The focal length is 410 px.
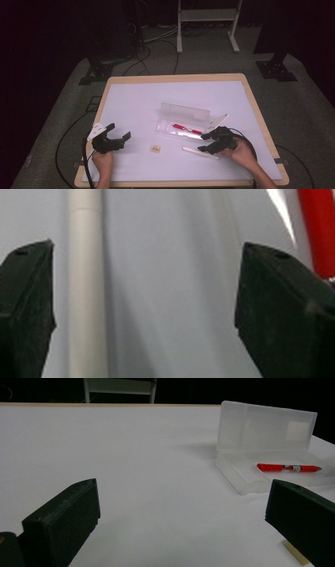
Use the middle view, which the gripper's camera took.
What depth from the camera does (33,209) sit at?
6.25 inches

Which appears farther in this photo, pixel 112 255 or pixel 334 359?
pixel 112 255

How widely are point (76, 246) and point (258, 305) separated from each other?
0.076 metres

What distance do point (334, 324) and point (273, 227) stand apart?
0.094 metres

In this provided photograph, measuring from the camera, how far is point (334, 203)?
0.155m

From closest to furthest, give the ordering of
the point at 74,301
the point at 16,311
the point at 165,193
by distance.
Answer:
the point at 16,311 → the point at 74,301 → the point at 165,193

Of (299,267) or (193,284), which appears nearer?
(299,267)

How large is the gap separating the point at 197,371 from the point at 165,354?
1.2 centimetres

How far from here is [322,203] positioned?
154 millimetres

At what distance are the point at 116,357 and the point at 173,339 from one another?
21 mm

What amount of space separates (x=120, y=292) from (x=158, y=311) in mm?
15

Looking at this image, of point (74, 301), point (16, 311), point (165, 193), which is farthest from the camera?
point (165, 193)

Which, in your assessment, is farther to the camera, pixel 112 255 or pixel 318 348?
pixel 112 255

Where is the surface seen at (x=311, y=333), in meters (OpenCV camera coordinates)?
(0.024, 0.008, 0.076)

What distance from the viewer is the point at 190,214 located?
16.2 centimetres

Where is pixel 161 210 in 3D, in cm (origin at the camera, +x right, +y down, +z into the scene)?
(-0.3, -2.9, 16.2)

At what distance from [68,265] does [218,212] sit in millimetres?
61

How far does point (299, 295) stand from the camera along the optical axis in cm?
8.0

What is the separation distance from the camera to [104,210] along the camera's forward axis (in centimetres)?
16.0

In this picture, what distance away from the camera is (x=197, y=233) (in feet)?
0.524

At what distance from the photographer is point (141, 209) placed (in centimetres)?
16.1

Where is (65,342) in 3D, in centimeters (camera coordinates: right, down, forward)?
(-3.7, 2.1, 14.6)

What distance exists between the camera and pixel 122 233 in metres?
0.158
